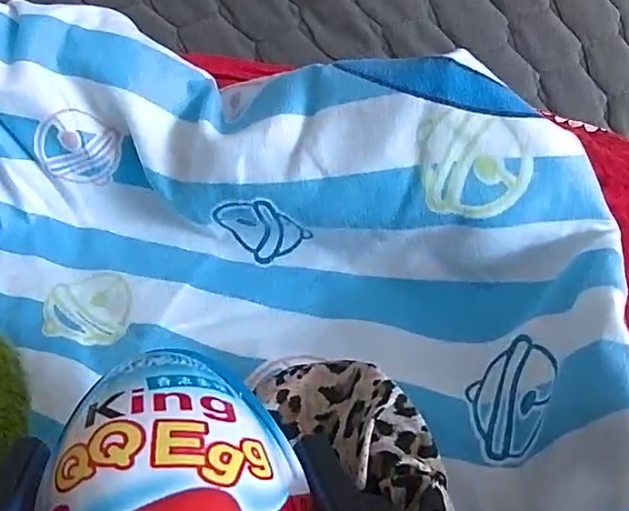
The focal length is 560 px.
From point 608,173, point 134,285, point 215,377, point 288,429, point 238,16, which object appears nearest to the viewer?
point 215,377

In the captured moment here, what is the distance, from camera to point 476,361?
0.174 meters

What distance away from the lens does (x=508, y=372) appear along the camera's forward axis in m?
0.164

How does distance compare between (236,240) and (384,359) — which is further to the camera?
(236,240)

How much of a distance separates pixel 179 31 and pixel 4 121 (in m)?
0.273

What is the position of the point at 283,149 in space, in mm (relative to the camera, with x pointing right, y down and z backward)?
(-10, -35, -182)

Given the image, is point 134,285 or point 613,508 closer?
point 613,508

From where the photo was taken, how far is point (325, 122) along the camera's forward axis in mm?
179

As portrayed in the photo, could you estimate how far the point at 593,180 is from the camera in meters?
0.171

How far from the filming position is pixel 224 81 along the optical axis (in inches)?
12.86

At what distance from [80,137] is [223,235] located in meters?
0.068

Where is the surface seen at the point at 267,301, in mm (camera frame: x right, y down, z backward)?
(-16, 16, -195)

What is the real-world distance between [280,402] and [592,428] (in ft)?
0.262

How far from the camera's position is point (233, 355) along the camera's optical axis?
17.4 centimetres

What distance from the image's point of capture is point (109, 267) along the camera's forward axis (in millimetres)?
200

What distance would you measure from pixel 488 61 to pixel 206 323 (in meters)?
0.347

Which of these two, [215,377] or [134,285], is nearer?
[215,377]

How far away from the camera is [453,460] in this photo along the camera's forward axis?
149 millimetres

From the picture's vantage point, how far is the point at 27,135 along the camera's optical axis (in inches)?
7.75

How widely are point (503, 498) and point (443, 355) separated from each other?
0.175ft

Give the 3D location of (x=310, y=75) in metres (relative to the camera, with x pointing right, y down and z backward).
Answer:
(0.001, -0.062, -0.186)

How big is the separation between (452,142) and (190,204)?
0.317 ft

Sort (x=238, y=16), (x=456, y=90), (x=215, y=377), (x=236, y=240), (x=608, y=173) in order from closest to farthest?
(x=215, y=377) → (x=456, y=90) → (x=236, y=240) → (x=608, y=173) → (x=238, y=16)
